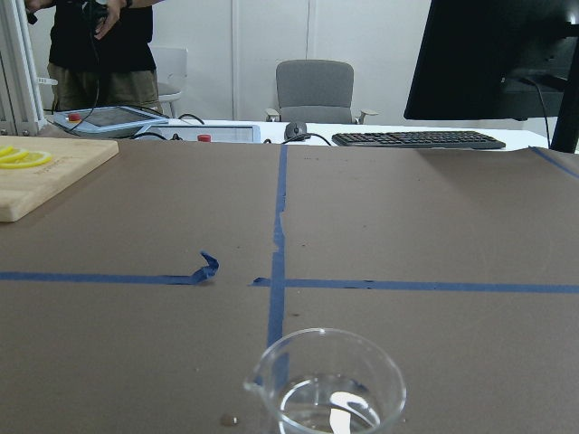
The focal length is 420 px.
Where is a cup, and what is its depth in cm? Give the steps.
Location: (322, 380)
Endpoints: (245, 381), (403, 381)
Apparent span = 403 - 245 = 158 px
Real span ≈ 8.3 cm
Distance = focal length * real span / apparent span = 420 * 8.3 / 158 = 22.1 cm
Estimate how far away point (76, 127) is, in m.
1.042
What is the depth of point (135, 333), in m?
0.249
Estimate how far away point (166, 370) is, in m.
0.224
